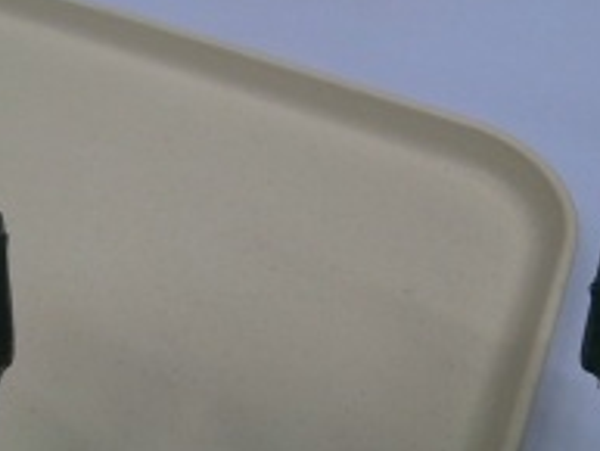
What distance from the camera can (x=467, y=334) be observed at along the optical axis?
161 millimetres

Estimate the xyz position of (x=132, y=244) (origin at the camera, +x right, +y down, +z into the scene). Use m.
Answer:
(-0.044, 0.005, 0.174)

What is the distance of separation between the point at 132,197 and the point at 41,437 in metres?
0.071

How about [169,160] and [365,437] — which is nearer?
[365,437]

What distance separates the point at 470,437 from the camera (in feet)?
0.472

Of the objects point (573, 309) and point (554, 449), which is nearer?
point (554, 449)

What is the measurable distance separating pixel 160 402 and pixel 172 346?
1.4cm

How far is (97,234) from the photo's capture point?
17.5cm

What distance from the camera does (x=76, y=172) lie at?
0.190 m

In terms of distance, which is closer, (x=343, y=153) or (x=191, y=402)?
(x=191, y=402)

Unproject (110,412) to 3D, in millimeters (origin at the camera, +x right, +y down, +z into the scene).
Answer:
(-41, 40, 142)

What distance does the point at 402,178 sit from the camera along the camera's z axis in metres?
0.195

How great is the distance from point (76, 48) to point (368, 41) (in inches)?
4.11

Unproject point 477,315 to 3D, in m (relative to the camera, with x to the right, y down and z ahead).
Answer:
(0.041, 0.021, 0.165)

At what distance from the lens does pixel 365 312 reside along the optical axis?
164 mm

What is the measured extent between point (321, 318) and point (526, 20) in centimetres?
16.3

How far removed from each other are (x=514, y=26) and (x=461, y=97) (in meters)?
0.052

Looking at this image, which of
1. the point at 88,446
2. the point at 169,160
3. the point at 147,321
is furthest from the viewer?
the point at 169,160

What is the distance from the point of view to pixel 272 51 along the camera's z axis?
0.240 metres

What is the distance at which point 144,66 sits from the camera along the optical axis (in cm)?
22.4

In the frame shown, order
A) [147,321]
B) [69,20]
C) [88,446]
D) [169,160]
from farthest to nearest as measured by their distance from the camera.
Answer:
[69,20], [169,160], [147,321], [88,446]

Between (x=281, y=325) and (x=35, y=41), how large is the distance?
144 mm

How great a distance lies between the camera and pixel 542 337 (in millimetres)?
151
